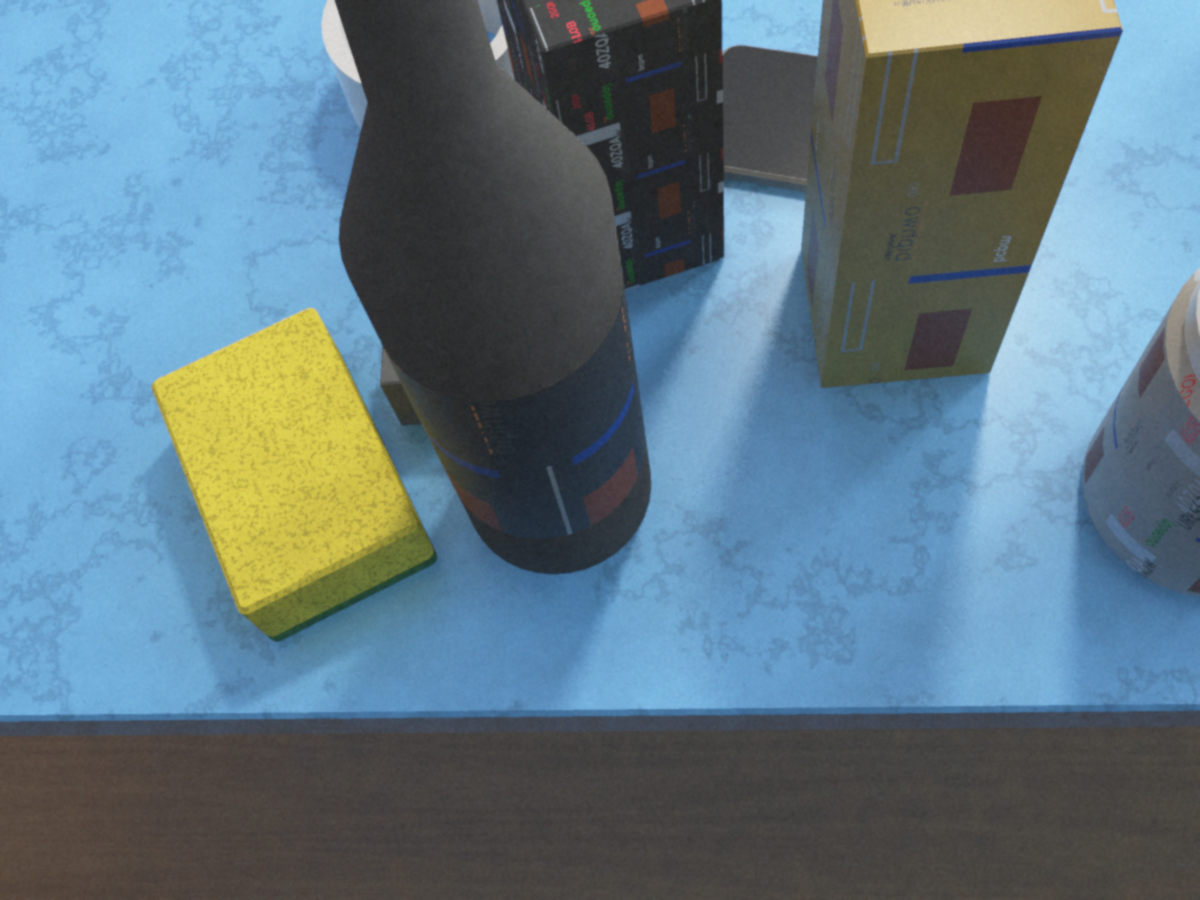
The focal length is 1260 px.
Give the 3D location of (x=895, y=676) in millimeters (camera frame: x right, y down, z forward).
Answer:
(110, 84, 469)

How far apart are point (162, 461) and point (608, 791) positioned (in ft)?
2.349

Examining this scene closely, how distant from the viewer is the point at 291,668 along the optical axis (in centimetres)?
49.2

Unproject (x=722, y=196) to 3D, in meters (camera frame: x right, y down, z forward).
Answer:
(0.050, -0.103, 0.511)

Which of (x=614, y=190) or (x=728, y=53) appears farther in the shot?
(x=728, y=53)

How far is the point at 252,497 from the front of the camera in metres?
0.482

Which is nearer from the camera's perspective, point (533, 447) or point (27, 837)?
point (533, 447)

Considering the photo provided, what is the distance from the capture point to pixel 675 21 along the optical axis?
0.417 m

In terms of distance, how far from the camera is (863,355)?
1.632 ft

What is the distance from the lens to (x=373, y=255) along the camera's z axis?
1.066ft

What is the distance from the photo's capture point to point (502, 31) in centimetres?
55.7

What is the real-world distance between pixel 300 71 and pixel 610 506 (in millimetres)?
303

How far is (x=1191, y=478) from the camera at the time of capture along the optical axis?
403 mm

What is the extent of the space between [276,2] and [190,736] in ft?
2.603

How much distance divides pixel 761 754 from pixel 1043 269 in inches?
28.14

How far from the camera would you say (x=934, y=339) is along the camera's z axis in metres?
0.489

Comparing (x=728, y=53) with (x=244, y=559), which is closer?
(x=244, y=559)

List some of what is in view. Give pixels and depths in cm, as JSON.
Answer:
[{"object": "box", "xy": [938, 173], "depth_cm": 39.4}]
